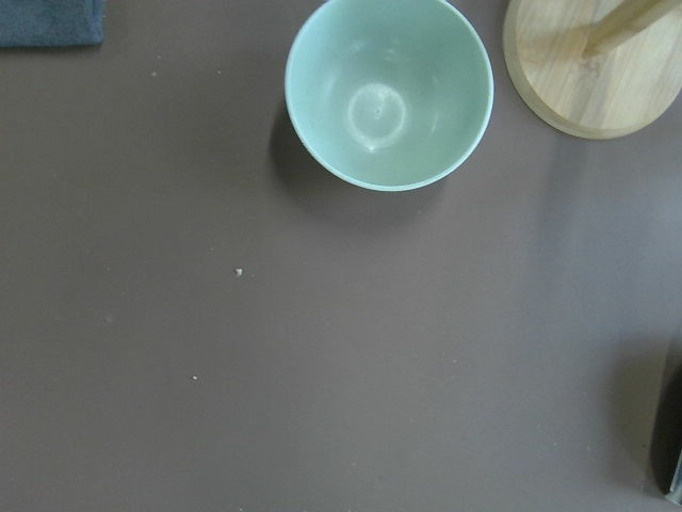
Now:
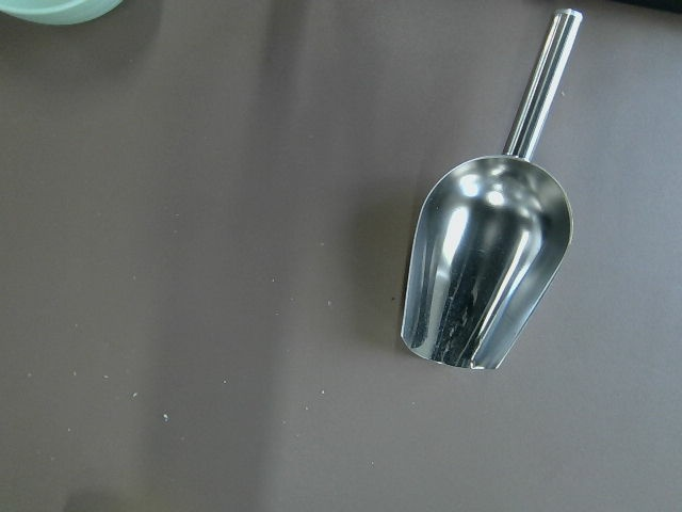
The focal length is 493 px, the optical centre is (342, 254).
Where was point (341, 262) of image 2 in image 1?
[600, 411]
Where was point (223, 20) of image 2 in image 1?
[505, 181]
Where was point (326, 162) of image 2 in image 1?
[591, 318]
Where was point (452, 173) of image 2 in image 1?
out of view
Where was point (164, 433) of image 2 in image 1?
out of view
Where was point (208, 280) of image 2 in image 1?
[480, 424]
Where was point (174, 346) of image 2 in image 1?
[445, 486]
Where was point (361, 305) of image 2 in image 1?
[616, 451]
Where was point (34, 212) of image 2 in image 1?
[319, 353]
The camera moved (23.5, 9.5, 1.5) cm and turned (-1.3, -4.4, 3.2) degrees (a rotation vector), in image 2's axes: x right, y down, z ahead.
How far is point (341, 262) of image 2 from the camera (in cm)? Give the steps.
Same point in image 1: (600, 411)
Lens distortion: small
Without the rotation = (600, 411) rotated by (1.3, 4.4, -3.2) degrees = (657, 389)
Shift in x = 657 - 341 = 316 px
Pixels from centre = 657 - 342 = 315 px
Depth = (focal length × move right - pixels from centre × move ahead) / shift = (493 × 23.5 - 315 × 1.5) / 316 = (11585.5 - 472.5) / 316 = 11113 / 316 = 35.2 cm
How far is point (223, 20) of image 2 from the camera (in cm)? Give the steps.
Same point in image 1: (505, 181)
Lens distortion: small
Without the rotation = (505, 181) rotated by (1.3, 4.4, -3.2) degrees = (544, 157)
Shift in x = 544 - 223 = 321 px
Pixels from centre = 544 - 342 = 202 px
Depth = (focal length × move right - pixels from centre × move ahead) / shift = (493 × 23.5 - 202 × 1.5) / 321 = (11585.5 - 303) / 321 = 11282.5 / 321 = 35.1 cm
